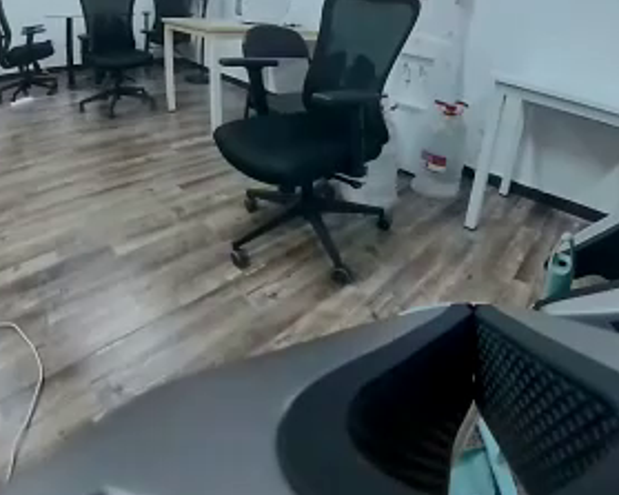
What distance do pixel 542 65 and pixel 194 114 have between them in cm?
263.4

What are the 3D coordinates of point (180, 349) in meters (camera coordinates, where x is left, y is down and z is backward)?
(0.390, 0.305, -1.097)

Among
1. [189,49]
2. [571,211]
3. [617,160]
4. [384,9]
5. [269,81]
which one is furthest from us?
[189,49]

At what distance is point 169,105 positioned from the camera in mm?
2856

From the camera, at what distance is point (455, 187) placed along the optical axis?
1.75 metres

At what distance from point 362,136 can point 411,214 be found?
0.69 m

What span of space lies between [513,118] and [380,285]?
119.7 centimetres

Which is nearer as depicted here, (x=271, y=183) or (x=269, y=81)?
(x=271, y=183)

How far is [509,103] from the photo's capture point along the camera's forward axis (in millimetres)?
1492

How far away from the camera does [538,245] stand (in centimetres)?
136.4

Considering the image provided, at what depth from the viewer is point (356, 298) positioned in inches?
48.80

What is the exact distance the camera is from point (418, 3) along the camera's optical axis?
971 mm

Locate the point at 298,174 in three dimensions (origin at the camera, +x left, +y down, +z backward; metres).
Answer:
(0.039, -0.218, -1.054)

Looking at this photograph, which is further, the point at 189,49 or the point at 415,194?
the point at 189,49

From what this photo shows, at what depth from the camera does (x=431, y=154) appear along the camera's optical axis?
1680mm

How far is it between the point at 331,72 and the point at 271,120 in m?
0.32

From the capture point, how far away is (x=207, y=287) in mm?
1303

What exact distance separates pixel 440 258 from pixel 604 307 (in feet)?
4.15

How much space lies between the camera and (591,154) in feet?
4.24

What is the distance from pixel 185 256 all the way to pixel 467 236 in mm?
1203

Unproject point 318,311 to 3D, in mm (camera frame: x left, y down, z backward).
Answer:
(-25, 215, -1203)

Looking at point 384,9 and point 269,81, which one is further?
point 269,81

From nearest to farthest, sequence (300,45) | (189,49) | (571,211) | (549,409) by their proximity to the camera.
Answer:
(549,409) → (571,211) → (300,45) → (189,49)
